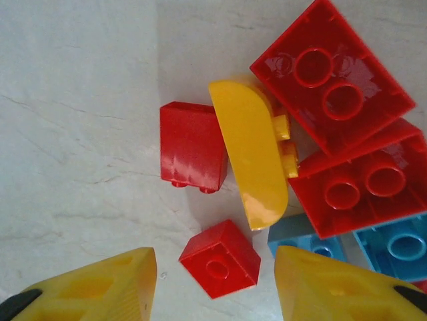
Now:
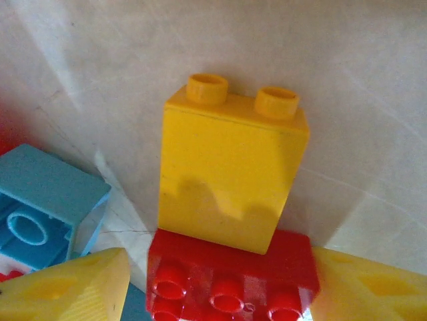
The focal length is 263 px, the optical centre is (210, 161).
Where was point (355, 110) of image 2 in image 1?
out of view
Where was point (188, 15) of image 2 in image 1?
out of view
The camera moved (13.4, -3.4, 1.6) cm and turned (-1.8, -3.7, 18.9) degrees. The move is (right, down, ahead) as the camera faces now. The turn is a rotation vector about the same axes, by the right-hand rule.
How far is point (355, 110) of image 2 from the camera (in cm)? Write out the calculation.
In image 1: out of view, so can't triangulate
Depth: about 6.4 cm
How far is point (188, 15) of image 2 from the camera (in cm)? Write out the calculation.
In image 1: out of view, so can't triangulate
Depth: about 6.1 cm
